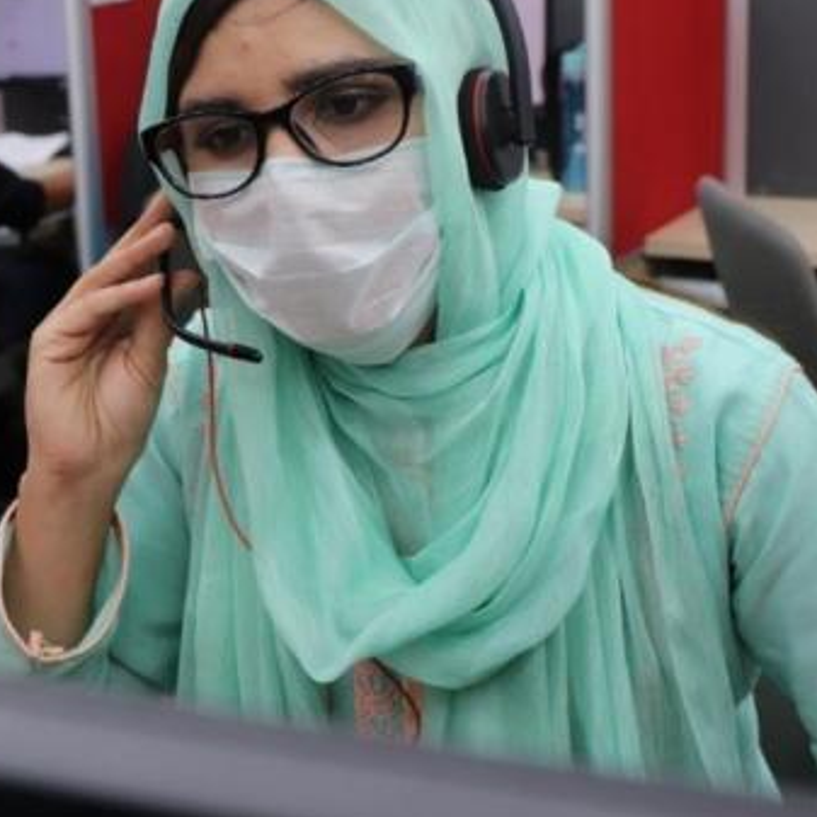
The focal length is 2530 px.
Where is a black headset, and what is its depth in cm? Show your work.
Pixel: (476, 103)
Opposite edges: (248, 360), (515, 10)
Apparent size = √((515 - 248)² + (360 - 10)²) = 440 px
Actual size ≈ 21.7 cm
Depth = focal length · actual size / apparent size = 2530 · 21.7 / 440 = 124.8 cm
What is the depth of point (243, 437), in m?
1.265
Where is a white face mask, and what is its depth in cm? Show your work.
Pixel: (333, 250)
Opposite edges: (195, 212), (437, 282)
Apparent size = √((437 - 195)² + (282 - 212)²) = 252 px
Actual size ≈ 12.5 cm
Depth = focal length · actual size / apparent size = 2530 · 12.5 / 252 = 125.5 cm
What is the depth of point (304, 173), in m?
1.231
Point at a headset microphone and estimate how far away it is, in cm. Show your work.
Pixel: (195, 335)
Opposite edges: (158, 260), (243, 362)
Apparent size = √((243 - 158)² + (362 - 260)²) = 133 px
Actual size ≈ 6.5 cm
Depth = focal length · actual size / apparent size = 2530 · 6.5 / 133 = 123.6 cm
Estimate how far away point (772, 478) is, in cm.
121.4
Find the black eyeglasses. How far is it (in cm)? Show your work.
Pixel: (306, 117)
Opposite edges: (151, 163), (415, 93)
Apparent size = √((415 - 151)² + (163 - 93)²) = 273 px
Actual size ≈ 13.3 cm
Depth = focal length · actual size / apparent size = 2530 · 13.3 / 273 = 123.3 cm
